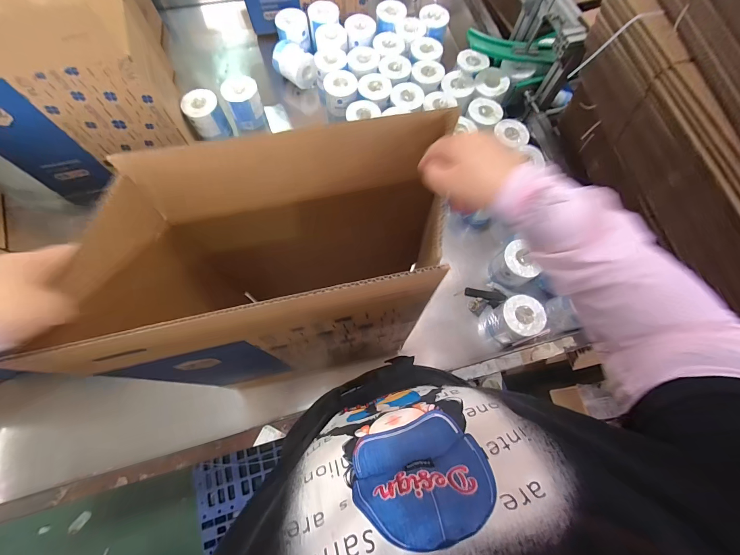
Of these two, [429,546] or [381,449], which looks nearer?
[429,546]

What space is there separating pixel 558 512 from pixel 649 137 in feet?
2.188

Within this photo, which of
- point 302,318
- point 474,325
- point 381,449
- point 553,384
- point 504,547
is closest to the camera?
point 504,547

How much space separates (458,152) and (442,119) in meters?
0.088

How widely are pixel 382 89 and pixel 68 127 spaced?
793mm

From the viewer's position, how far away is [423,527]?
7.26 inches

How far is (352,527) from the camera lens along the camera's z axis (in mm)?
182

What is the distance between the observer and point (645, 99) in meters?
0.543

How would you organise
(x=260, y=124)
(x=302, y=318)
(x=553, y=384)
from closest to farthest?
1. (x=302, y=318)
2. (x=260, y=124)
3. (x=553, y=384)

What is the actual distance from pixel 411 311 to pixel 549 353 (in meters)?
0.420

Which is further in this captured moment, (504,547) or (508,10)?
(508,10)

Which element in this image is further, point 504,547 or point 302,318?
point 302,318

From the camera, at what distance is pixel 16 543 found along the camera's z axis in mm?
1236

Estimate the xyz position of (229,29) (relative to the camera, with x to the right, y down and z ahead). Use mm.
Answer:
(-603, -1064, 1336)

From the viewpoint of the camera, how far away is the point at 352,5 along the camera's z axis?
3.494ft

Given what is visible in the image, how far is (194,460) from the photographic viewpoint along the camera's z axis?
1.857 feet

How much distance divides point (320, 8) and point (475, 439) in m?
1.309

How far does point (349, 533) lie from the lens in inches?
7.04

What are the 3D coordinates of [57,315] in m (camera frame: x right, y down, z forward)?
(-0.274, 0.033, 0.273)

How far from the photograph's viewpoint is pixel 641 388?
0.881 feet

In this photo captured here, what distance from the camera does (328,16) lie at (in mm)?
1018

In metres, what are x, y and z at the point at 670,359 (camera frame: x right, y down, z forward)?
(0.245, 0.066, 0.253)

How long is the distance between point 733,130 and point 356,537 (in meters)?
0.722
